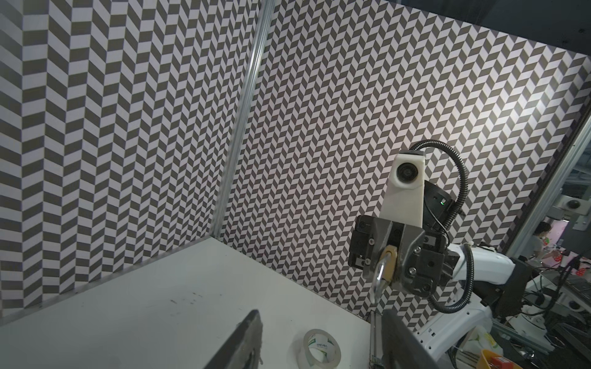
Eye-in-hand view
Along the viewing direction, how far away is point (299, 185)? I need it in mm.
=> roughly 804 mm
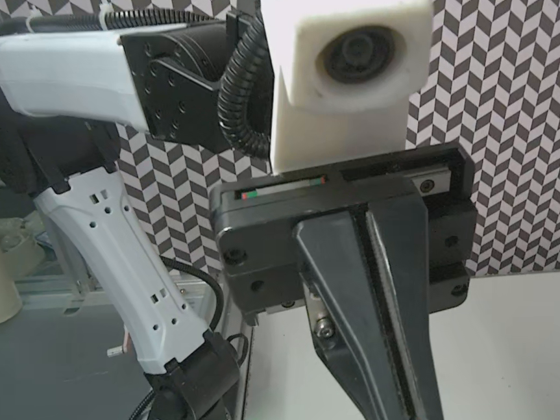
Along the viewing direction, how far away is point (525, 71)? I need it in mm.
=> roughly 643 mm
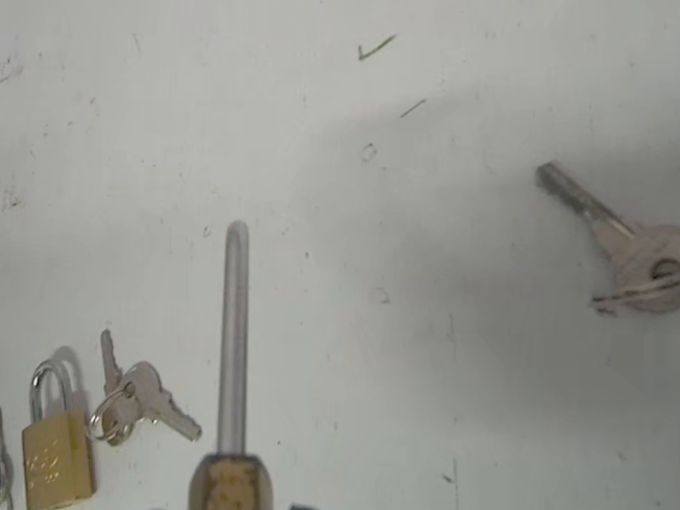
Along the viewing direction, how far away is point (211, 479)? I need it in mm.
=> roughly 89 mm
